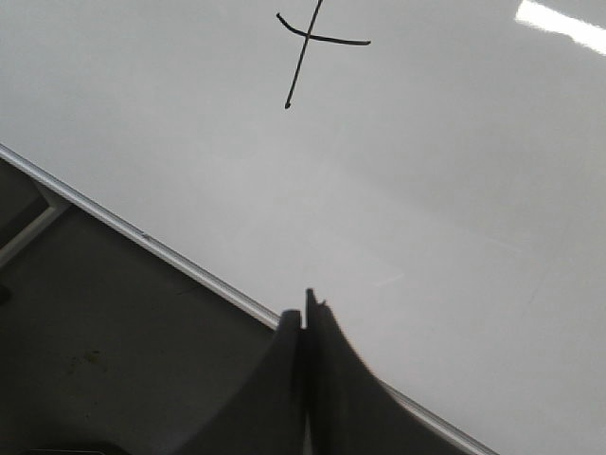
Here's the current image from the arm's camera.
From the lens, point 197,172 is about 0.455 meters away.
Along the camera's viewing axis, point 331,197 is 0.402 meters out.
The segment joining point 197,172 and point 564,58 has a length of 0.316 meters.
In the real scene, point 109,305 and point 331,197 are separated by 0.990 meters, point to point.
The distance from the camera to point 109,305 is 1.209 meters.
